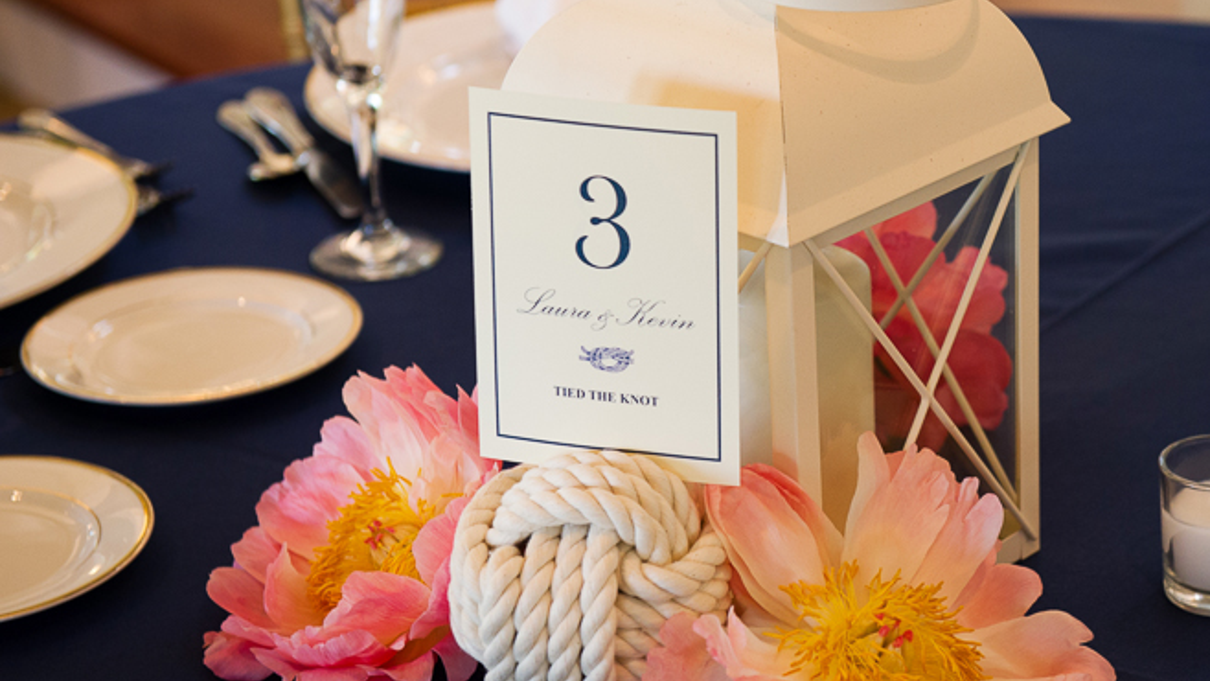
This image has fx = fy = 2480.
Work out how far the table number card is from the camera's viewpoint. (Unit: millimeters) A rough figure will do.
908mm
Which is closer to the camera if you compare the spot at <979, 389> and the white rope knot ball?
the white rope knot ball
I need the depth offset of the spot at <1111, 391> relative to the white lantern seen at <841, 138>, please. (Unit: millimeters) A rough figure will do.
251mm
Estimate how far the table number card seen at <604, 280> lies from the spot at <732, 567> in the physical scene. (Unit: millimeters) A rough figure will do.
115mm
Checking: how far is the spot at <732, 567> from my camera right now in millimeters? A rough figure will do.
892mm
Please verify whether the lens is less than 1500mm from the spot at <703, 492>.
yes
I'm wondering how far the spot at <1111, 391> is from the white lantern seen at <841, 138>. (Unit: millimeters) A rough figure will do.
295mm
